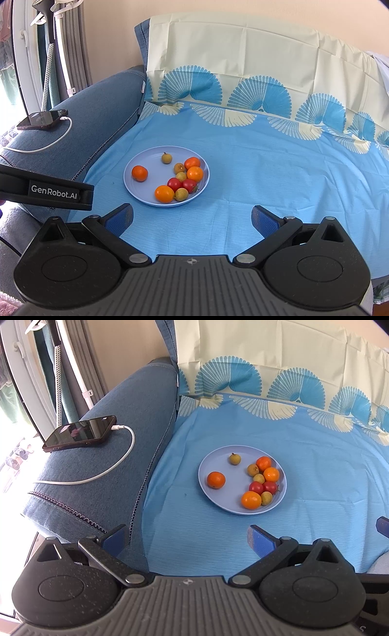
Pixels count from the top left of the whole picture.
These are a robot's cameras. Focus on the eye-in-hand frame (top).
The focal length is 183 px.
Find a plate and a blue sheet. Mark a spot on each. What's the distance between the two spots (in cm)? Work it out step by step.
Plate: pixel (152, 162), depth ≈ 44.9 cm
Blue sheet: pixel (267, 170), depth ≈ 44.5 cm
Gap across the image ≈ 29.5 cm
Depth gap = 44.9 - 44.5 = 0.4 cm
Distance = √(gap across the image² + depth gap²) = √(29.5² + 0.4²) = 29.5 cm
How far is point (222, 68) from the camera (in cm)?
61.7
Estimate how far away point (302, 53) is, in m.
0.524
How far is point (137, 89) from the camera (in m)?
0.628
